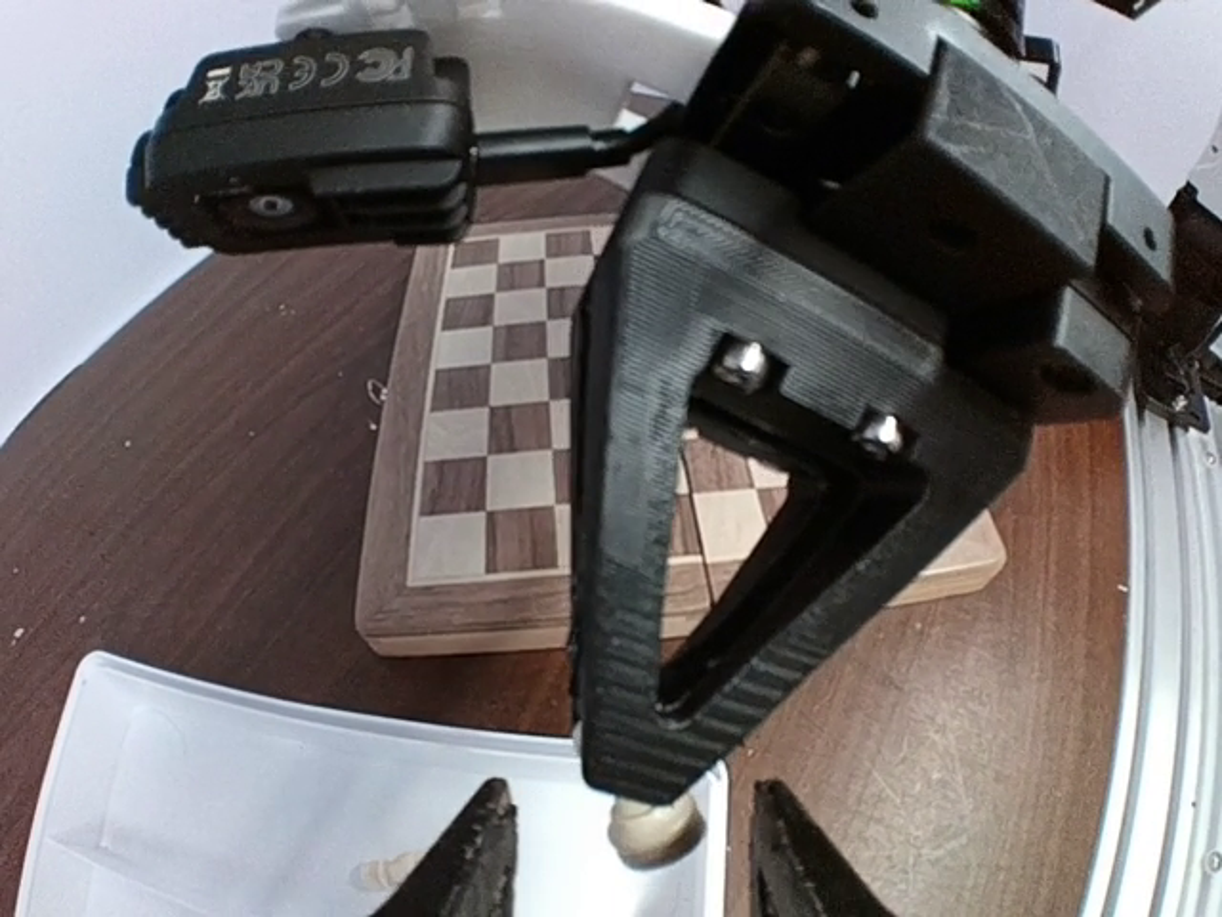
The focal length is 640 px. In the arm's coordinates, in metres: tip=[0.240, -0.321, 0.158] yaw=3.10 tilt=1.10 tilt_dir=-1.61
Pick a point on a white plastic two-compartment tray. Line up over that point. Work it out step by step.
White plastic two-compartment tray: at (197, 797)
Where the gripper would land: (635, 811)
Offset right in the image ≈ -0.184 m
Offset up in the image ≈ 0.005 m
Image right, in the arm's axes = (cos(yaw), sin(yaw)) = (cos(3.10), sin(3.10)) = (-0.999, 0.042)
Image up, in the arm's axes = (-sin(yaw), cos(yaw)) = (-0.042, -0.999)
Move = offset right × image right + offset up × image up = -0.184 × (-0.999, 0.042) + 0.005 × (-0.042, -0.999) = (0.184, -0.013) m
New position = tip + move = (0.240, -0.321) + (0.184, -0.013) = (0.424, -0.334) m
Distance to move = √(0.184² + (-0.013)²) = 0.184 m
Lined up already (within 0.02 m)? 0.184 ≥ 0.02, so no
